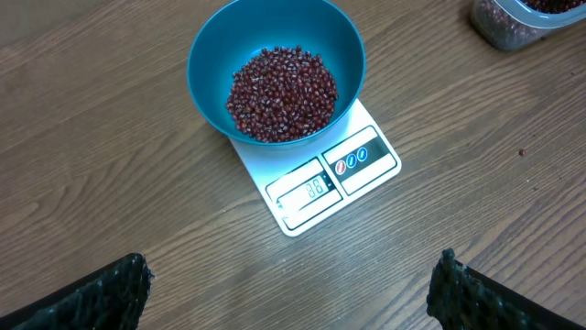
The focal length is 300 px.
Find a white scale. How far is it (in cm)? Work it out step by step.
Location: (312, 178)
Opposite edges: (259, 191), (375, 123)
Apparent span = √((375 − 259)² + (191 − 123)²) = 134 px
Actual span ≈ 15.2 cm
Distance from the camera = focal length × actual span ÷ apparent span = 300 × 15.2 ÷ 134 = 34.0 cm
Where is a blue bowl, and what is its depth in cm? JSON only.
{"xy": [253, 26], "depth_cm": 32.5}
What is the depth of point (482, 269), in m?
0.309
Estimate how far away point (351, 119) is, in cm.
34.1
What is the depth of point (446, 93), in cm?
36.8
